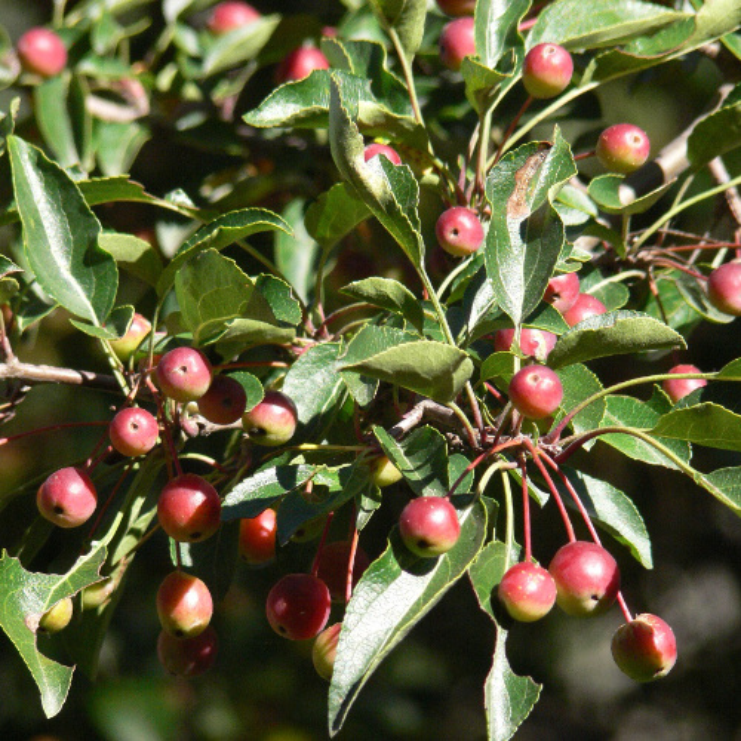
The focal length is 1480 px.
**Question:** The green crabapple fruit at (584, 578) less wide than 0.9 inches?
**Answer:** Yes.

